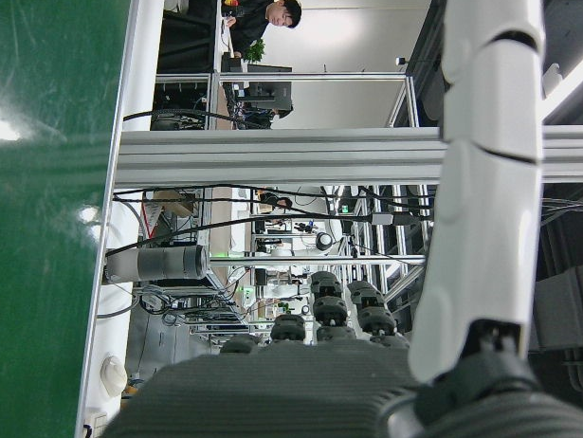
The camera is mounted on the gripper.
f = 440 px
what is distance of point (231,375) to the camera
[centimeters]
Answer: approx. 8.8cm
how far apart point (36,90) and point (463,412)
[centimeters]
Answer: approx. 25.6cm
How far away from the viewer does point (506,124) sit? [centimeters]
Answer: approx. 7.9cm
What's the distance to point (458,207) from the camera position? [centimeters]
Answer: approx. 7.9cm
What depth would a depth sensor at the camera report for point (463,412)? [centimeters]
Answer: approx. 6.7cm
Q: distance between point (231,375) and point (458,207)? [centimeters]
Answer: approx. 5.5cm
Please report the distance between the lens and point (372,372). [centimeters]
Answer: approx. 9.0cm
